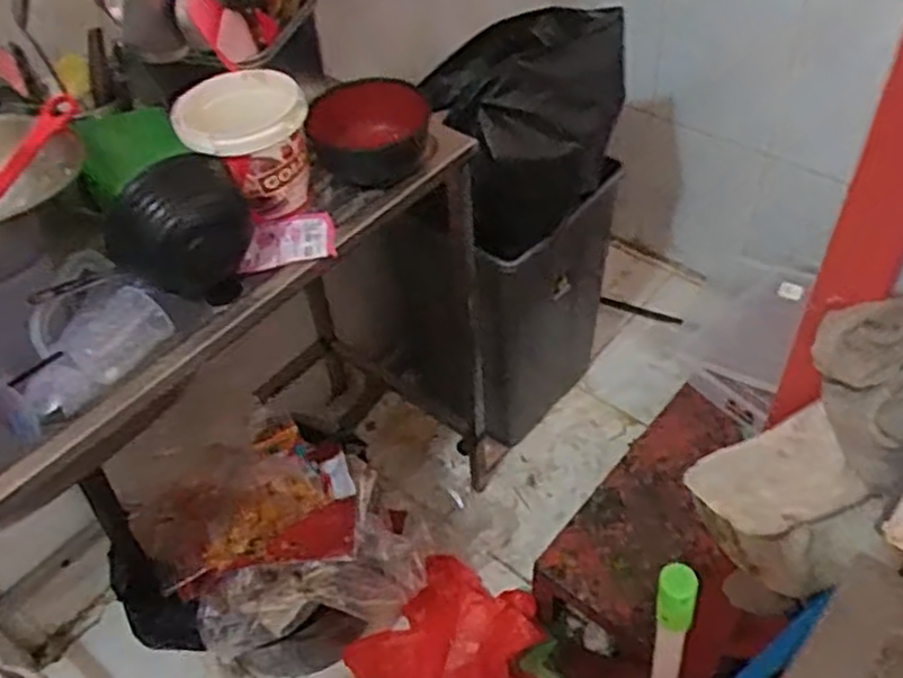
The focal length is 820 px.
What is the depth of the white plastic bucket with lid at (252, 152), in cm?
89.6
